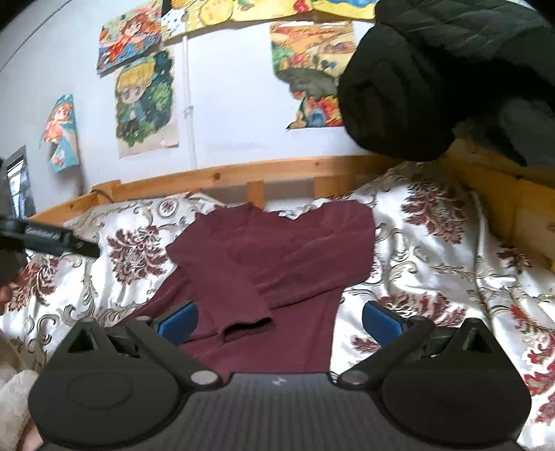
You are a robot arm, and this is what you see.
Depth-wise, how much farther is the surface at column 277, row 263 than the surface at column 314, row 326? about 12.5 centimetres
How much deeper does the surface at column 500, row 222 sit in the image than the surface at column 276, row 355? about 7.7 centimetres
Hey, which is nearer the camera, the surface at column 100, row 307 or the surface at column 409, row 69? the surface at column 409, row 69
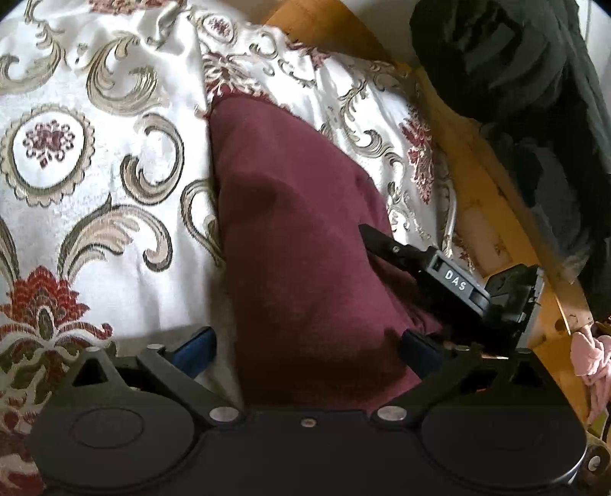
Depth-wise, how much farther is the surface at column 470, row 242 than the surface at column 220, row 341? about 36.1 centimetres
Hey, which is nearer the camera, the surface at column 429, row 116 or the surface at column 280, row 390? the surface at column 280, row 390
